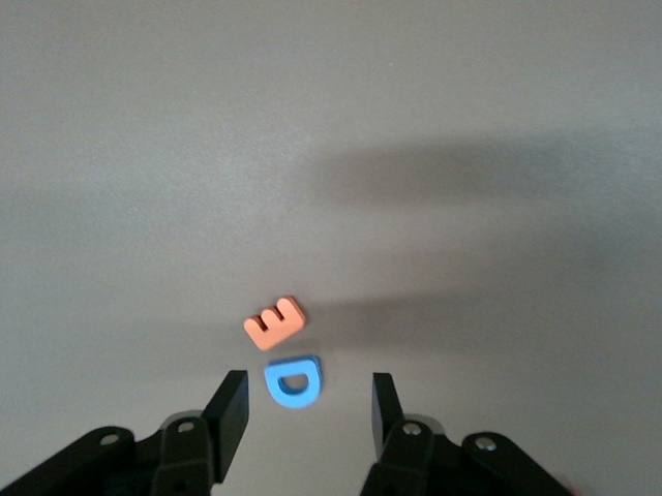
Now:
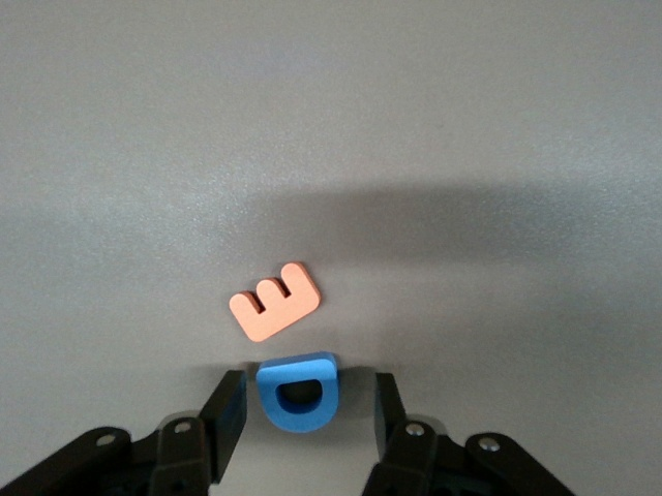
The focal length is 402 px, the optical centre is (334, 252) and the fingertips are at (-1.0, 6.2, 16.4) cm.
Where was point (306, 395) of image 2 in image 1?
[298, 384]
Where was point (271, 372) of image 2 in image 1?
[274, 369]
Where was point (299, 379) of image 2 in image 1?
[293, 374]
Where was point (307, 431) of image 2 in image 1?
[300, 406]
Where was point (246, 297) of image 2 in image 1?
[255, 320]
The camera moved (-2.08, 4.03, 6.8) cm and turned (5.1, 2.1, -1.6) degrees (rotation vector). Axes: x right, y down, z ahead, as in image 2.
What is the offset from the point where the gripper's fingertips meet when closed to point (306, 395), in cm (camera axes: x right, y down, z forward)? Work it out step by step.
Same point in image 1: (298, 384)
Lens distortion: small
With the camera's turn undone = (298, 384) rotated by (-5.1, -2.1, 1.6) degrees = (277, 424)
Shift in x = 277 - 306 = -29 px
Pixels from centre = 277 - 334 = -57 px
Depth = (focal length * move right - pixels from centre * move ahead) / shift = (402 * (-2.08) - (-57) * 6.8) / (-29) = (-836.16 - (-387.6)) / (-29) = -448.56 / (-29) = 15.5 cm
Right of the camera = (x - centre x) * depth / focal length = (306 - 334) * 15.5 / 402 = -1.1 cm
Down from the camera = (y - centre y) * depth / focal length = (395 - 252) * 15.5 / 402 = 5.5 cm
Offset = (right, down, depth) - fingertips = (-1.1, 5.5, 15.5) - (-1.0, 6.2, 16.4) = (-0.1, -0.7, -0.9) cm
Between the fingers? yes
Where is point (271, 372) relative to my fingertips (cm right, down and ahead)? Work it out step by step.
Same point in image 1: (274, 369)
Lens distortion: small
With the camera's turn undone = (274, 369) rotated by (-5.1, -2.1, 1.6) degrees = (253, 408)
Shift in y = 408 - 372 = 36 px
Pixels from centre = 408 - 252 = 156 px
Depth = (focal length * move down - pixels from centre * move ahead) / shift = (402 * 4.03 - 156 * 6.8) / 36 = (1620.06 - 1060.8) / 36 = 559.26 / 36 = 15.5 cm
Right of the camera = (x - centre x) * depth / focal length = (271 - 334) * 15.5 / 402 = -2.4 cm
Down from the camera = (y - centre y) * depth / focal length = (372 - 252) * 15.5 / 402 = 4.6 cm
Offset = (right, down, depth) - fingertips = (-2.4, 4.6, 15.5) - (-1.0, 6.2, 16.4) = (-1.4, -1.6, -0.9) cm
Between the fingers? maybe
